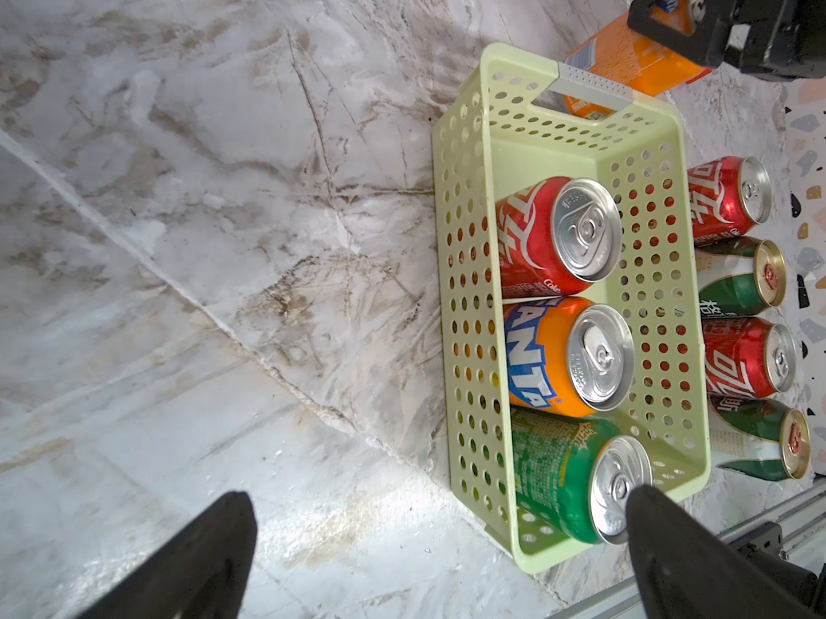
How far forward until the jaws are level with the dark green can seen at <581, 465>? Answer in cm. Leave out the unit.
8.3
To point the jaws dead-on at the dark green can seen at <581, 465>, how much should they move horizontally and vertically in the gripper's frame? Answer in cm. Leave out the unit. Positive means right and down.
[+7.6, +8.4]
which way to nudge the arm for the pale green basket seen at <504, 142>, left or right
right
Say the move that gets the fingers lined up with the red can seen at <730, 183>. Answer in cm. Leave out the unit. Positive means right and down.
[+23.7, -1.9]
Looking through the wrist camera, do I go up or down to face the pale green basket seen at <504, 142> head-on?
up
